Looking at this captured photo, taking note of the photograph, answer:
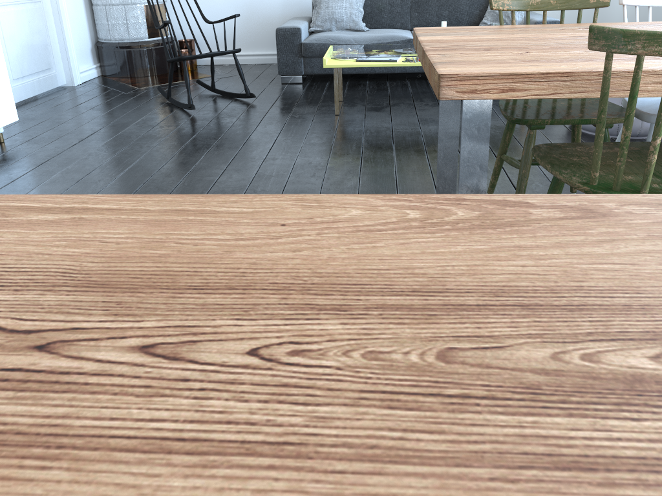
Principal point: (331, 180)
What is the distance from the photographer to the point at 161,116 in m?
4.01

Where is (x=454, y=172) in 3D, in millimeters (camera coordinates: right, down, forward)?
(493, -30, 2279)

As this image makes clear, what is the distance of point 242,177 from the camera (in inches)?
110

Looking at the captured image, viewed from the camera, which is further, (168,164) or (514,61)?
(168,164)

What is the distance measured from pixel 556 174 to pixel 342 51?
8809mm

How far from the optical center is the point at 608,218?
18 cm

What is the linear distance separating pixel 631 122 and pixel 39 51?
483 cm

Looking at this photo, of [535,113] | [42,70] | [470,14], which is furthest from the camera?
[470,14]

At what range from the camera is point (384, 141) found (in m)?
3.27

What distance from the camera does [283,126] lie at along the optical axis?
3662mm

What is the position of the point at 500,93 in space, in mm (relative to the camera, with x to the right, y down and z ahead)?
(388, -200, 1307)

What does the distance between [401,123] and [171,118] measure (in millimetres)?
1587

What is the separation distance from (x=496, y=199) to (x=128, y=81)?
5.57 m

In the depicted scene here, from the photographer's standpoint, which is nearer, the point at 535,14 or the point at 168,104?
the point at 168,104

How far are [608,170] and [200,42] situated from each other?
5257 millimetres

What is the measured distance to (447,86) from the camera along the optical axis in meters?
1.31

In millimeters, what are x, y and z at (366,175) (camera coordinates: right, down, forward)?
(171, -24, 2761)

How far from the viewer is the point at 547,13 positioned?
5690 millimetres

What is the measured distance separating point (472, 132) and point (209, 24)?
492 centimetres

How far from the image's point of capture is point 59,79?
16.8 ft

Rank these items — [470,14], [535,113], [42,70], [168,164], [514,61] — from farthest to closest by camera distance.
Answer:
[470,14], [42,70], [168,164], [535,113], [514,61]

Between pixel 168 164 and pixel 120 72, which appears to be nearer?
pixel 168 164

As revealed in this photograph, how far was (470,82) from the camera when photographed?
1.30 m
